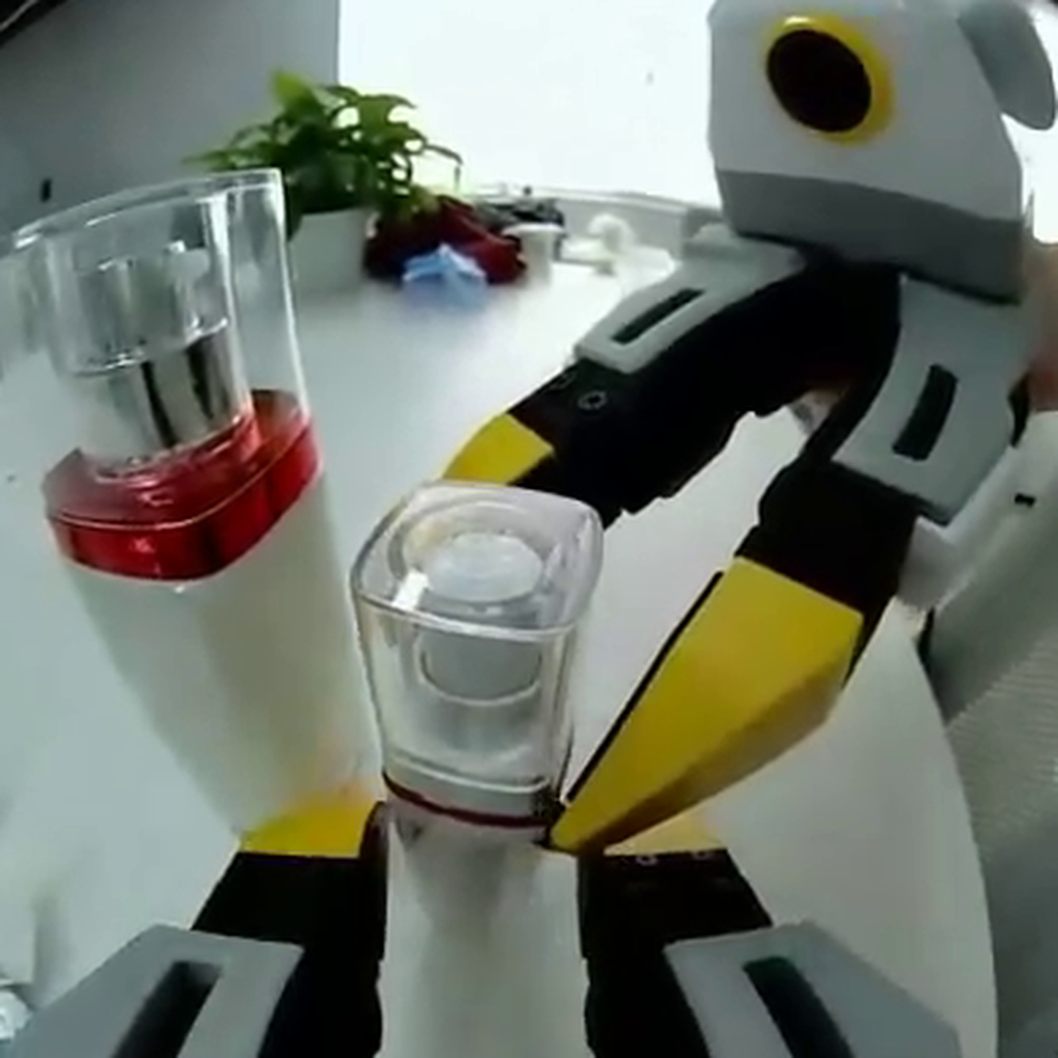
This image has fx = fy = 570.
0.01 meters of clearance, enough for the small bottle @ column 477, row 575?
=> no
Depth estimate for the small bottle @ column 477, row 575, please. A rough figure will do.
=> 0.07 meters
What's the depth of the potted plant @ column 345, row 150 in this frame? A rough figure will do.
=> 0.68 meters
